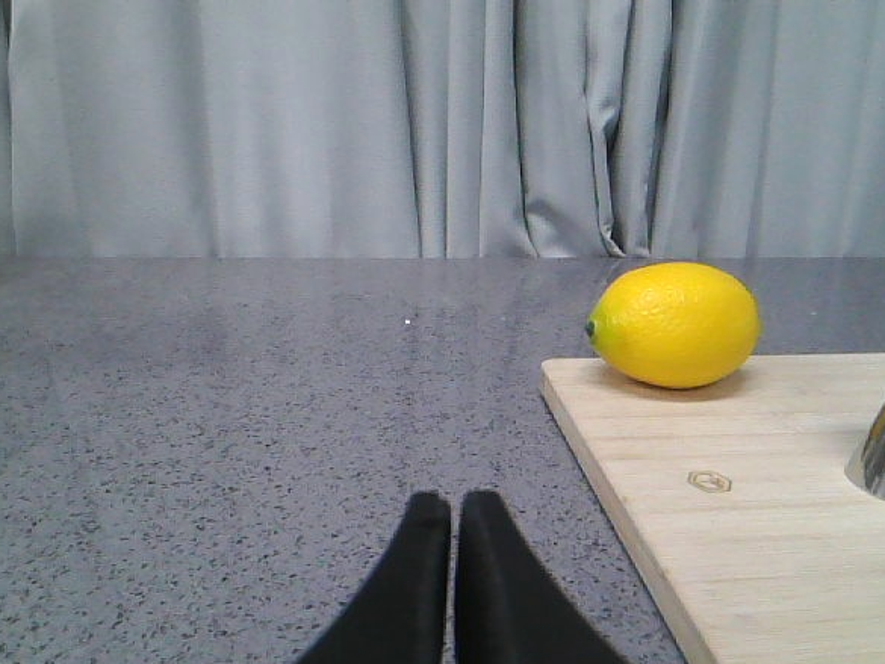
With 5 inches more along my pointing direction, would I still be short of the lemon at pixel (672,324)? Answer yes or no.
Yes.
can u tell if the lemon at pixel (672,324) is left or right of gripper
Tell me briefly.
Going by the photo, right.
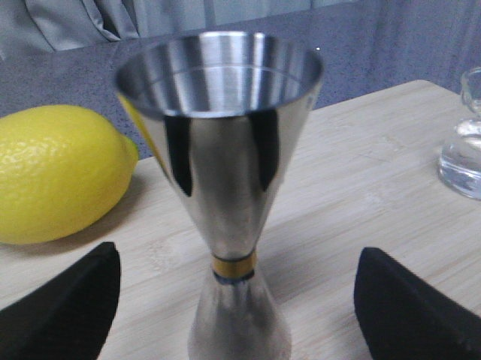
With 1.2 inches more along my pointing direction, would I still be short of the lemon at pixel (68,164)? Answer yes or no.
Yes.
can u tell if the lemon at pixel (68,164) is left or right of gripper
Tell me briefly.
Going by the photo, left.
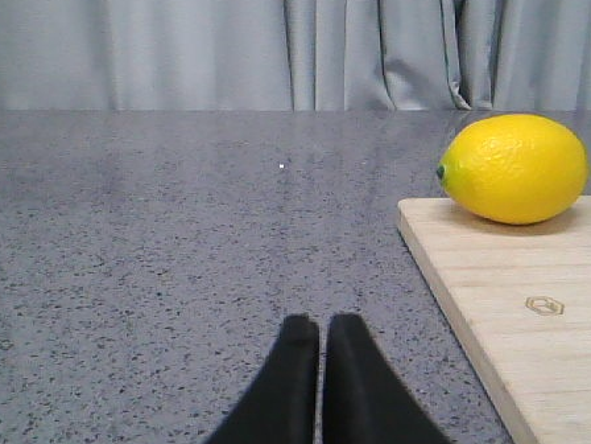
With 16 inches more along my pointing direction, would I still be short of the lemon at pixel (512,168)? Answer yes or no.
No.
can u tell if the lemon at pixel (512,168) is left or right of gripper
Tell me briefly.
Going by the photo, right.
